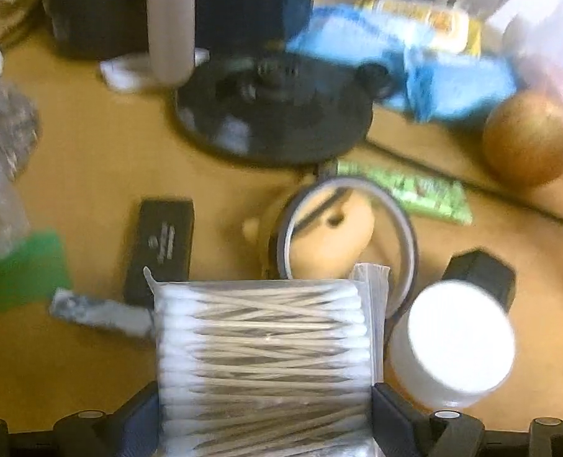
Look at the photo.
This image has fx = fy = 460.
Q: checking depth order, the point at (306, 393) or the point at (33, 358) nearer the camera?
A: The point at (306, 393).
Q: In terms of distance to the camera, which is greater: the point at (225, 184) or the point at (271, 414)?
A: The point at (225, 184).
Q: Let me know the depth of the point at (262, 13). In inches, please.
A: Approx. 14.7 inches.
Q: Let me know the depth of the point at (418, 93). In inches, please.
A: Approx. 14.3 inches.
Q: Report the depth value at the point at (267, 240). In inches, please.
A: Approx. 9.2 inches.
Q: Calculate the distance from the point at (306, 393) to the point at (262, 13). In inches, please.
A: Approx. 13.3 inches.
